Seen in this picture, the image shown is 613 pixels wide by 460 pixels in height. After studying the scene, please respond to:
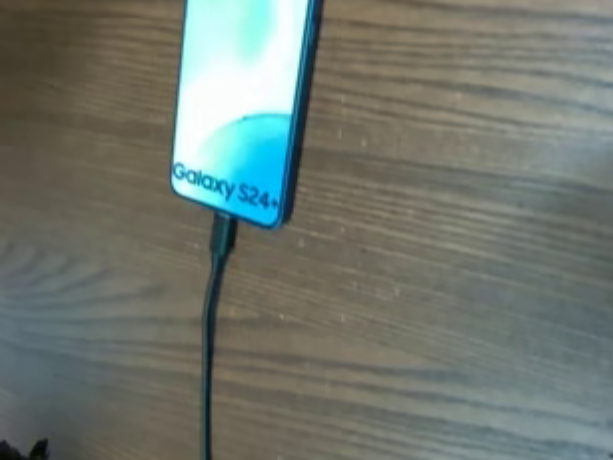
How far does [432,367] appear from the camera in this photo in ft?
0.967

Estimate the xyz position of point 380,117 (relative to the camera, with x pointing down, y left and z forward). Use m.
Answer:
(-0.050, -0.033, 0.287)

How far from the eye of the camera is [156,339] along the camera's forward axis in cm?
39.2

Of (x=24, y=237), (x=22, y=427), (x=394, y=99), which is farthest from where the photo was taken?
(x=22, y=427)

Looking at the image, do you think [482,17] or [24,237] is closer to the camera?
[482,17]

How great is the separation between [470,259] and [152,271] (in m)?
0.193

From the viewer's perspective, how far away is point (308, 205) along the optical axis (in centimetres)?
31.6

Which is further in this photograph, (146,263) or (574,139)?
(146,263)

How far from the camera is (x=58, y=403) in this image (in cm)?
46.0

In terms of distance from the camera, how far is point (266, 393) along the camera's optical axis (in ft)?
1.155

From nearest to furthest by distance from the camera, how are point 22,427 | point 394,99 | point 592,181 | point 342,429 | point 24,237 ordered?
point 592,181, point 394,99, point 342,429, point 24,237, point 22,427

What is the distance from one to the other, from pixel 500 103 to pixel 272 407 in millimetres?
199

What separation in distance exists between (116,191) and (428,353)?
0.207 m

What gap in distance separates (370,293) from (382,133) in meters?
0.075

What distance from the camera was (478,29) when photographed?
25.7cm

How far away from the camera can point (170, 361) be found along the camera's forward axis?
390 millimetres

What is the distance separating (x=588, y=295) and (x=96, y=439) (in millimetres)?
340

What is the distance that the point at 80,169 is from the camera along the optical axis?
402 millimetres

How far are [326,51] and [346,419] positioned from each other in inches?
7.08

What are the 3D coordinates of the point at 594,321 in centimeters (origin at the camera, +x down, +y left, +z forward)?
(3.6, -11.5, 25.2)

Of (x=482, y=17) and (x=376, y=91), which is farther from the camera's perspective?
(x=376, y=91)

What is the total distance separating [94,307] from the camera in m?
0.419

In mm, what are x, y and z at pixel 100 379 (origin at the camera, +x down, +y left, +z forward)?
(98, 134, 429)
